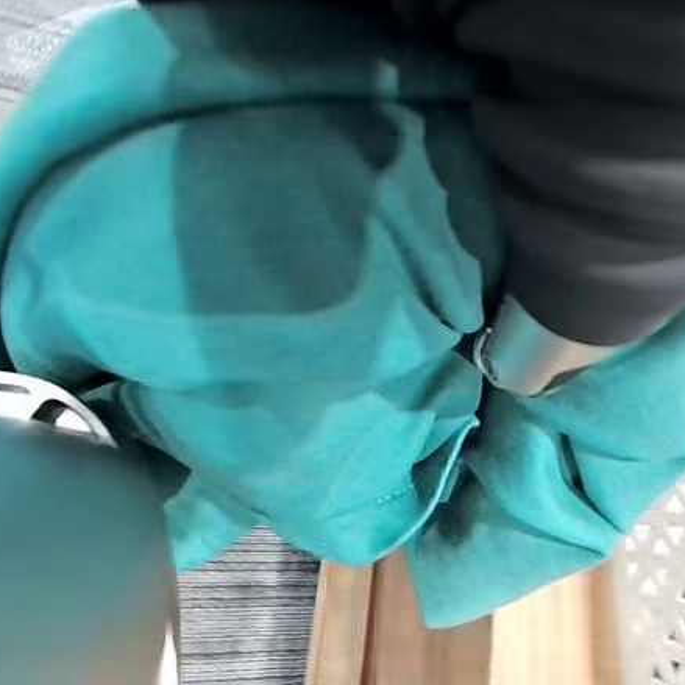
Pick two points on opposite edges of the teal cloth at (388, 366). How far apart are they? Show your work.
Actual span ≈ 14.6 cm
Edges: (26, 100), (618, 535)
Span in the image = sqrt((618 - 26)^2 + (535 - 100)^2) = 735 px
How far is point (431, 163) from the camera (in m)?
0.071
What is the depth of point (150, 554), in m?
0.090
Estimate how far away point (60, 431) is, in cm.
9.1
